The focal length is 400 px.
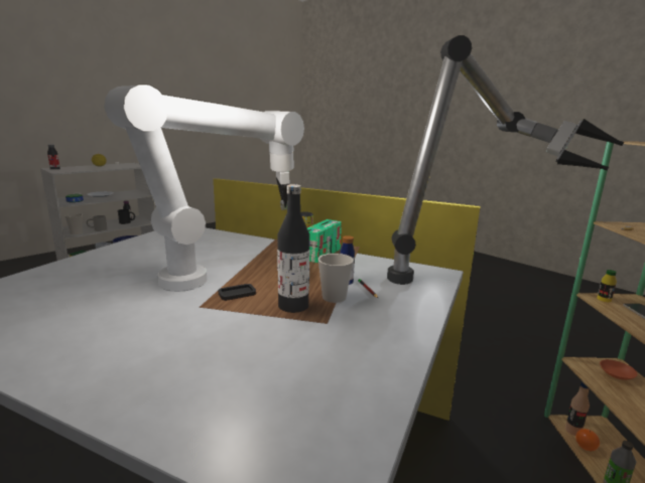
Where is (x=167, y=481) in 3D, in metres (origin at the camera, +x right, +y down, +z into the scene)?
(-0.206, 0.319, 0.538)

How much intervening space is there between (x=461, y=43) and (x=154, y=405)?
1.004 metres

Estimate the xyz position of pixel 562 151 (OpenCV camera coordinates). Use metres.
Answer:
(0.666, -0.250, 1.121)

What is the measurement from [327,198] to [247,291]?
2.322 feet

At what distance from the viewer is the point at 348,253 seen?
1.113 meters

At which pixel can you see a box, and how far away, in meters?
[324,238], 1.313 meters

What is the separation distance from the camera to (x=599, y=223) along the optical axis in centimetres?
145.6

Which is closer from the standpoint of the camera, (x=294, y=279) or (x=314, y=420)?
(x=314, y=420)

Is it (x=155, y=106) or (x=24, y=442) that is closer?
(x=155, y=106)

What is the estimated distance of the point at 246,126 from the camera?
1.101m

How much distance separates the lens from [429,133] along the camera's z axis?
1.043 metres

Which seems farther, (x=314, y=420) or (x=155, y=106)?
(x=155, y=106)

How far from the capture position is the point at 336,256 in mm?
1069

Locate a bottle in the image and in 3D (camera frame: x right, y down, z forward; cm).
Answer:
[293,257], at (-6.6, 3.6, 93.1)

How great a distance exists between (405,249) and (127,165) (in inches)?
80.52

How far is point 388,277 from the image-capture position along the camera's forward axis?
117.1 centimetres

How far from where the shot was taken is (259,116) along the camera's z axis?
3.706 ft

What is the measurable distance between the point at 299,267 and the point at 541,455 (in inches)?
51.76

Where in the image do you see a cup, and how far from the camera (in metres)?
(335, 276), 0.999 metres

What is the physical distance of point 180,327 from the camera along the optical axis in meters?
0.895

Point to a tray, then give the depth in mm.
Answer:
[236,292], 1069 mm
